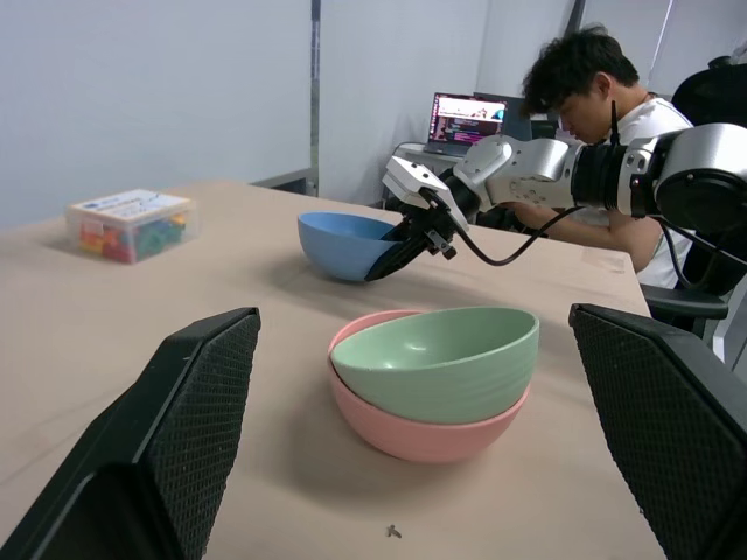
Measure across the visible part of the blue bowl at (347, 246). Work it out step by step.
True size ~ 9.2 cm
Edges: (301, 242), (385, 251)
Size in the image = sqrt((385 - 301)**2 + (251 - 242)**2) = 84 px
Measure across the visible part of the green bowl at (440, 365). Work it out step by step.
True size ~ 11.2 cm
Edges: (334, 365), (533, 365)
Size in the image = 533 - 334 = 199 px
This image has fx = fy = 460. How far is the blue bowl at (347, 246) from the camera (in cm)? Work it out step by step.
Depth = focal length * true size / size in the image = 460 * 9.2 / 84 = 50.4 cm
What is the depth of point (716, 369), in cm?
6.7
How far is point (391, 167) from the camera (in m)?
0.45
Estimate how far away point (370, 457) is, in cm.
28.4
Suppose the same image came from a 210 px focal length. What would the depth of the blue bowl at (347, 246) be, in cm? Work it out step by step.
Depth = focal length * true size / size in the image = 210 * 9.2 / 84 = 23.0 cm
